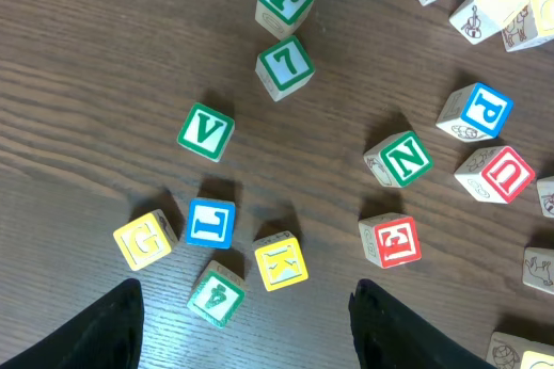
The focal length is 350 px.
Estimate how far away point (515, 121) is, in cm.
27.1
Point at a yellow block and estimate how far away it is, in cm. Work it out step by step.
Pixel: (279, 256)
Opposite edges: (274, 243), (288, 285)
Size in the image = sqrt((288 - 274)^2 + (285 - 243)^2) = 44 px
Actual size ≈ 3.0 cm
Depth = focal length * actual size / size in the image = 350 * 3.0 / 44 = 23.9 cm
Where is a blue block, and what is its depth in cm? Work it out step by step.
Pixel: (212, 213)
Opposite edges: (207, 247), (213, 200)
Size in the image = sqrt((213 - 207)^2 + (247 - 200)^2) = 47 px
Actual size ≈ 3.1 cm
Depth = focal length * actual size / size in the image = 350 * 3.1 / 47 = 23.1 cm
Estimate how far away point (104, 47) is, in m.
0.261
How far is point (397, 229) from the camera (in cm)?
23.7
